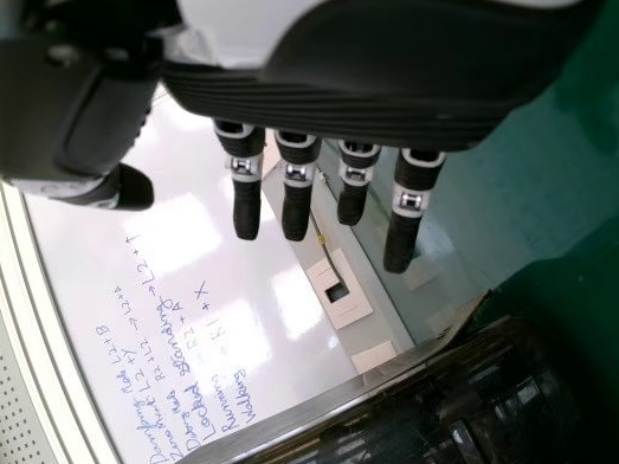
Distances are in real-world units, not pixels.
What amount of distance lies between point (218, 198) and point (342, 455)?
63.9 cm

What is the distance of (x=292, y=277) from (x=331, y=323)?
0.099 m

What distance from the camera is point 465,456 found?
16.6 centimetres

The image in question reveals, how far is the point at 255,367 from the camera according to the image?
2.356 feet

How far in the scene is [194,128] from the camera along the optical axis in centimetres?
80.5

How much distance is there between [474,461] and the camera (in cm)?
16.5

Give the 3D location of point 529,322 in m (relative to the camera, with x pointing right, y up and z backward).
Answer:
(0.102, -0.042, -0.187)

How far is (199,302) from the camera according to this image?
2.465ft

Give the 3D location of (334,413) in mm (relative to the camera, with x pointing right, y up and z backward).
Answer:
(10, -81, -188)

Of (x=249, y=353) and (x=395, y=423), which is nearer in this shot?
(x=395, y=423)

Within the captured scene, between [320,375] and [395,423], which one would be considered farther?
[320,375]

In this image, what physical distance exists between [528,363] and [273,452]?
11.9 centimetres

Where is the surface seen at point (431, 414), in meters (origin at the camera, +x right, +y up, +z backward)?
(0.051, -0.078, -0.175)

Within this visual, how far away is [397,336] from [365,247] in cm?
15.0

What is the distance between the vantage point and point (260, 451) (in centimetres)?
18.4

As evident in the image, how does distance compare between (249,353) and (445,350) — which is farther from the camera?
(249,353)

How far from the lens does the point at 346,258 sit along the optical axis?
70.3cm

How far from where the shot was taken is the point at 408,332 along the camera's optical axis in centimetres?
66.4

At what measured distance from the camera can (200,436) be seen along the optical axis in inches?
27.80

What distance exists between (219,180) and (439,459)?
26.39 inches

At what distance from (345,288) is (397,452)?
1.742ft
